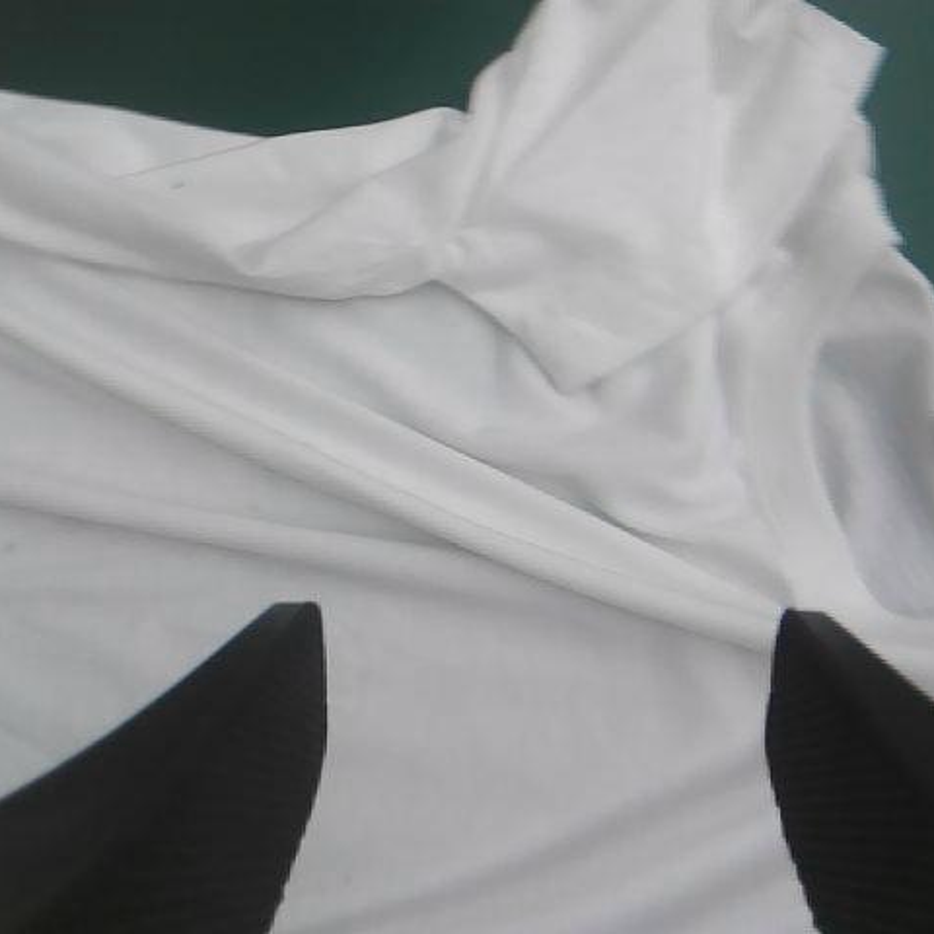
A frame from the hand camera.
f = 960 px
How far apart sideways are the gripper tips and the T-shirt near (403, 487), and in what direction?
4.8 cm to the left
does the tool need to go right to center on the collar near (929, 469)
yes
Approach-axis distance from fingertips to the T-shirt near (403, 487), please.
20.1 cm
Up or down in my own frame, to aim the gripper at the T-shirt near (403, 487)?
down
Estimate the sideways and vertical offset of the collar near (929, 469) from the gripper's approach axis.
13.3 cm to the right; 6.0 cm down
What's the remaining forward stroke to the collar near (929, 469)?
20.2 cm
